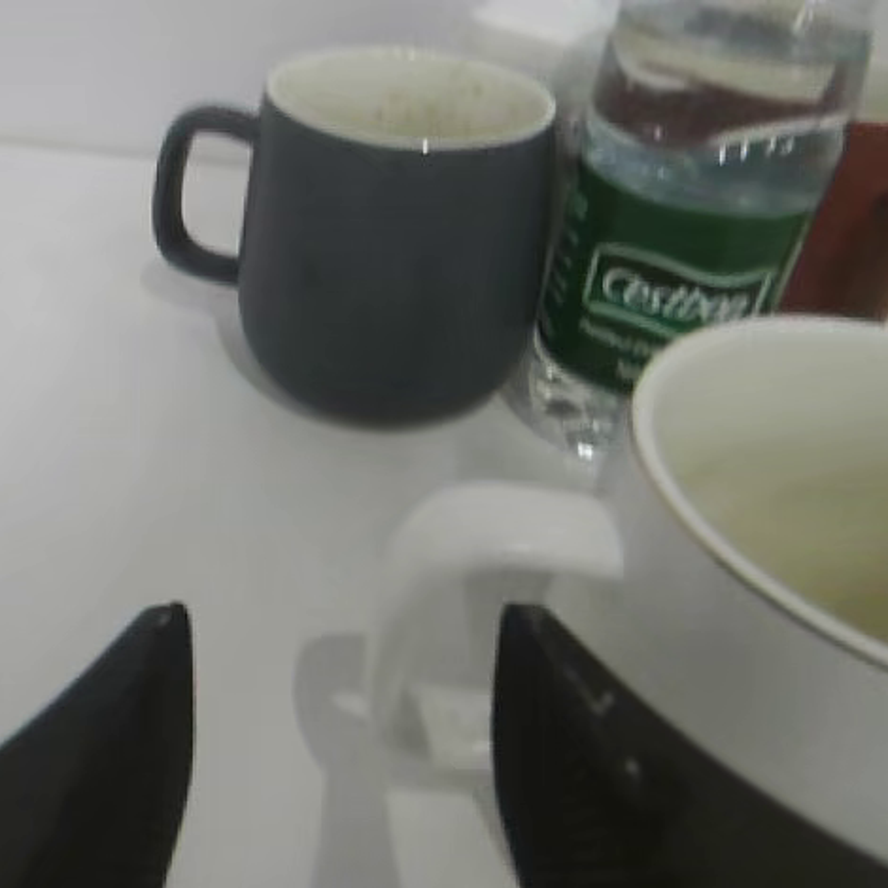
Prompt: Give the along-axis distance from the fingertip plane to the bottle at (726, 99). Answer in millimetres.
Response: 116mm ahead.

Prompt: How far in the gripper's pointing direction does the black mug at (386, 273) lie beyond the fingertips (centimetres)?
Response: Still 13.4cm.

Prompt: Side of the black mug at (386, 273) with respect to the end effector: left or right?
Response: Should be right.

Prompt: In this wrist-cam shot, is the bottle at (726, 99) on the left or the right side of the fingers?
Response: My answer: right.

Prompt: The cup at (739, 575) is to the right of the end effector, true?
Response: Yep

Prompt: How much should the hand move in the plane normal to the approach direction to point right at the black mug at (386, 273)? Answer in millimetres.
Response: It's 13mm to the right and 27mm up in the gripper's frame.

